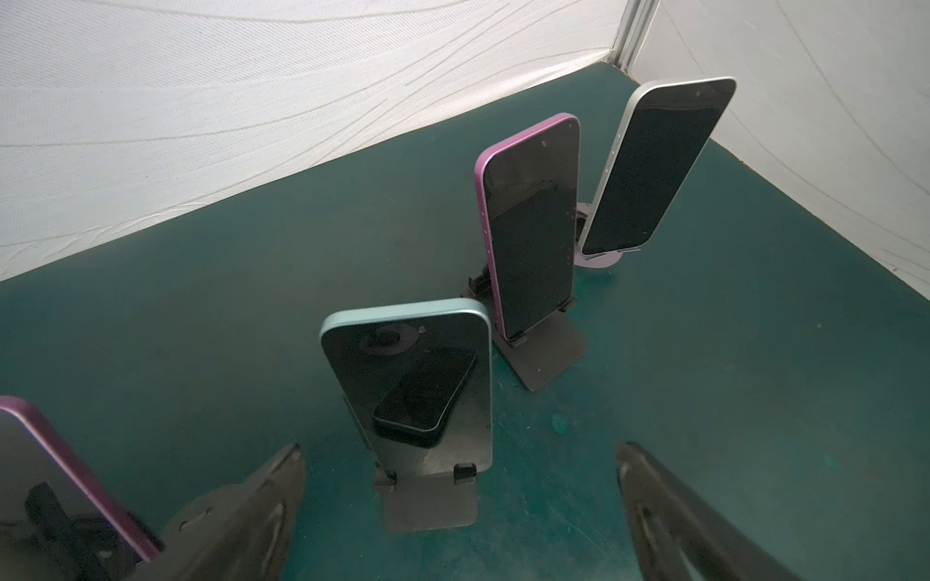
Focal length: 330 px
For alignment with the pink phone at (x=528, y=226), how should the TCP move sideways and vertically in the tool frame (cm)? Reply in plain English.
To face the pink phone at (x=528, y=226) head-on, the hand should translate 4.6 cm to the right and 2.3 cm up.

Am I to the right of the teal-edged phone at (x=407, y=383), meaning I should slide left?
Yes

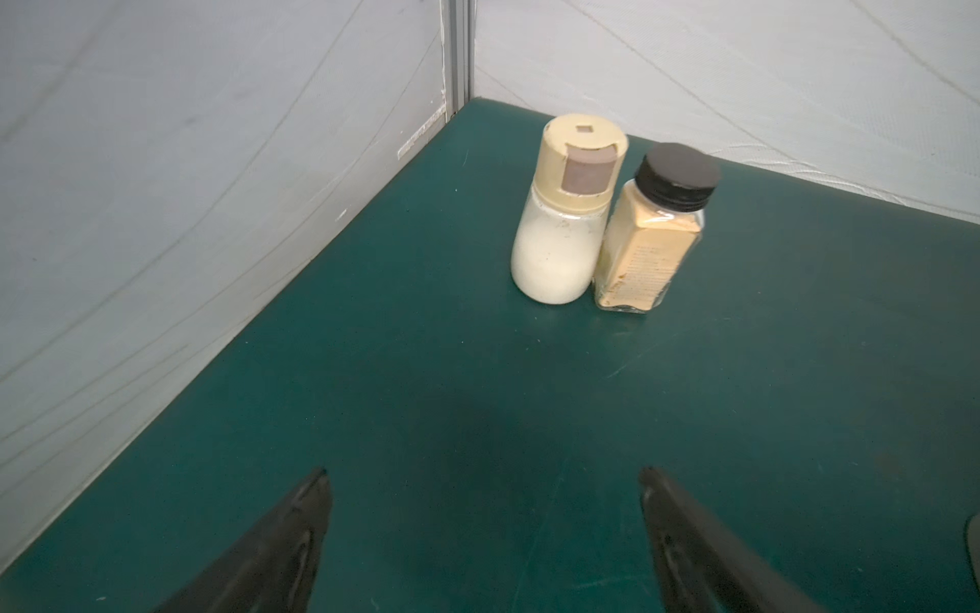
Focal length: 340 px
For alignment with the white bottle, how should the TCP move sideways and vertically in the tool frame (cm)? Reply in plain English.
To face the white bottle head-on, the hand should translate 5.1 cm to the right and 2.9 cm up.

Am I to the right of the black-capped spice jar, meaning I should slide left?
No

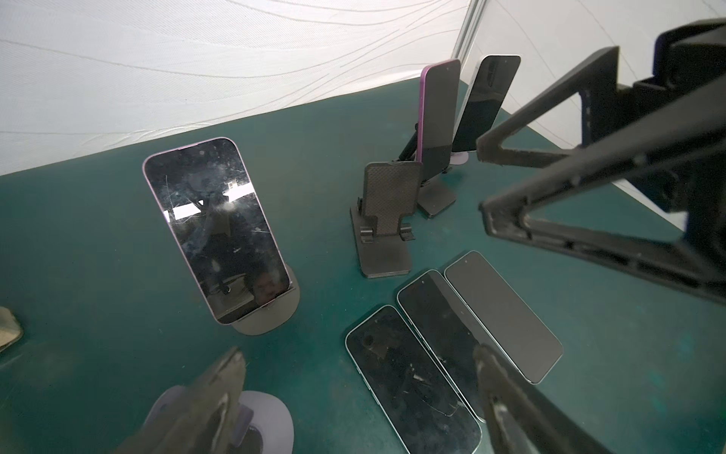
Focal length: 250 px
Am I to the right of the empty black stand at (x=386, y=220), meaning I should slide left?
No

